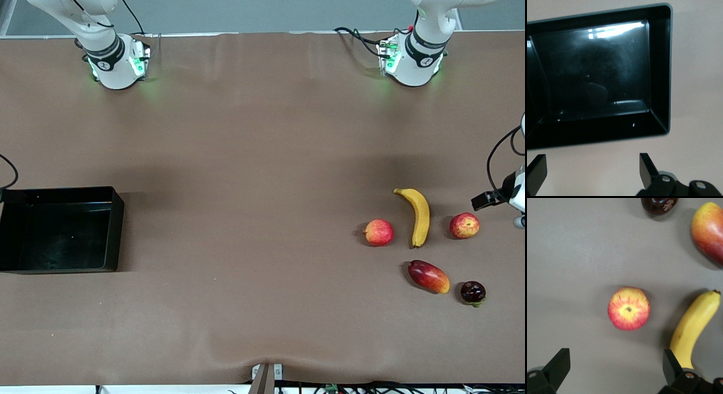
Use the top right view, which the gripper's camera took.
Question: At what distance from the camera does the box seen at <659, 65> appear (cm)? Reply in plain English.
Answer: Depth: 31.9 centimetres.

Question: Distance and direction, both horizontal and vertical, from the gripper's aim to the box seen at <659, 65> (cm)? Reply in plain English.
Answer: Needs 12.7 centimetres to the right and 10.7 centimetres up to point at the box seen at <659, 65>.

